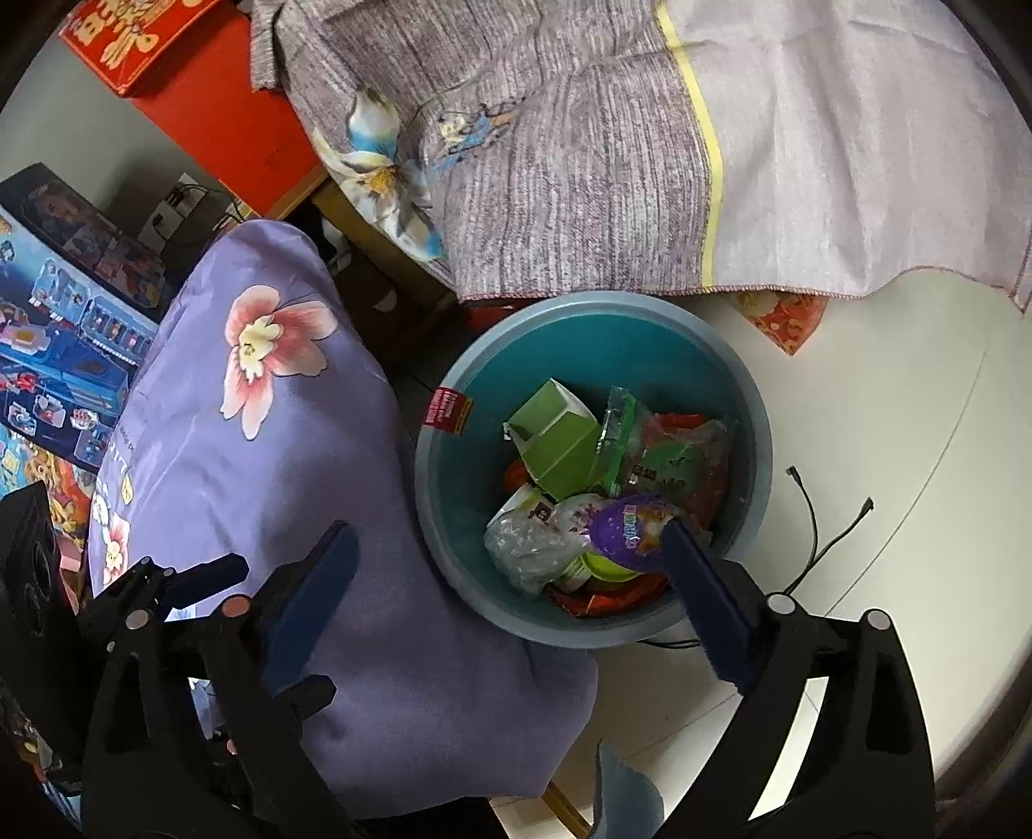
**I'm curious, is the green carton at (553, 432) wider than 3 cm? Return a boolean.**
true

**Compared to the purple flowered cloth at (259, 429), is the teal round container at (593, 342) more to the left or to the right in this photo?**
right

**In the picture, would the purple flowered cloth at (259, 429) be moved right or left to get to the green carton at (553, 432)?**
right

